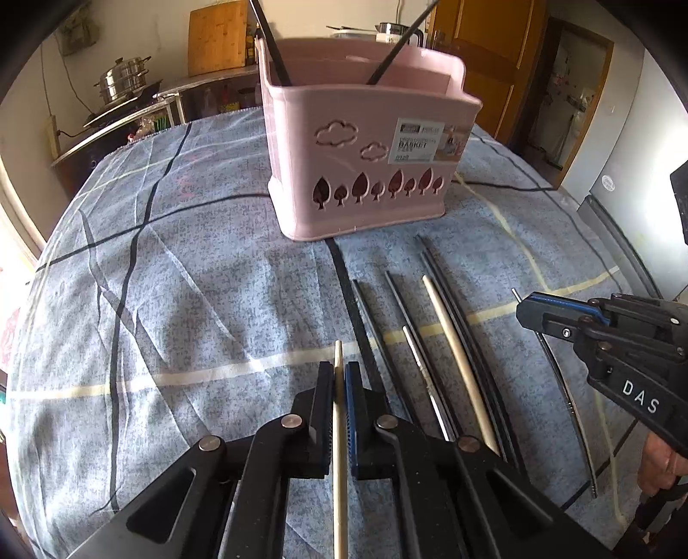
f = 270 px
Between the spot at pixel (232, 295) and the spot at pixel (221, 100), the object deeper in the scene is the spot at pixel (221, 100).
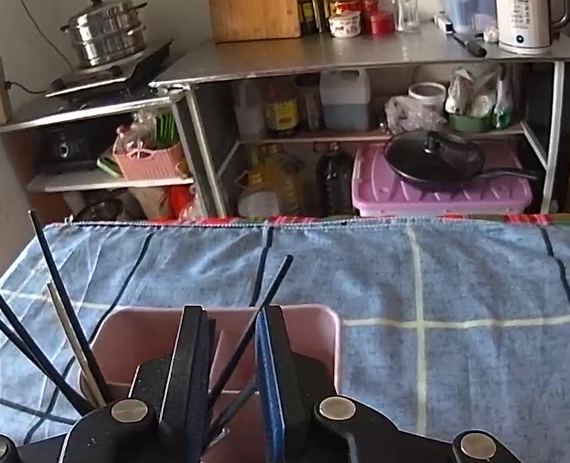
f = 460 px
Between the spot at pixel (177, 226) and the spot at pixel (173, 345), the object deeper in the scene is the spot at pixel (177, 226).
